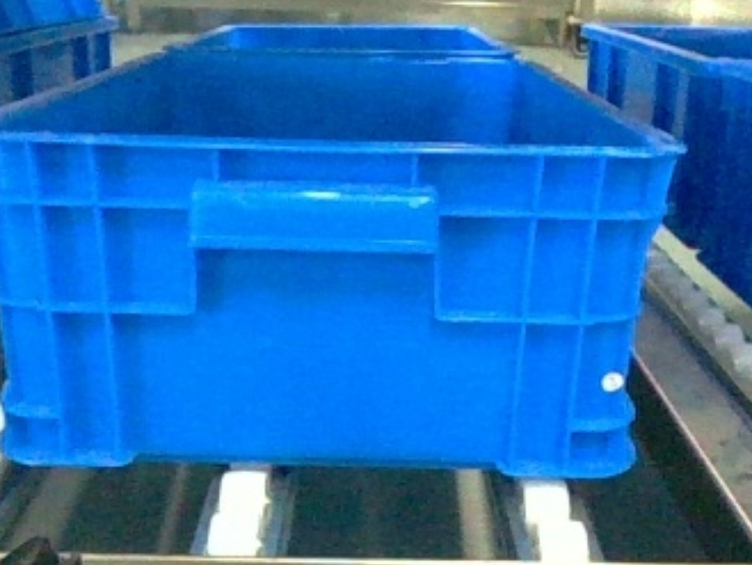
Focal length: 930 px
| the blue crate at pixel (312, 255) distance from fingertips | 12.2 inches. |
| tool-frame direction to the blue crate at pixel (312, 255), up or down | Down. |
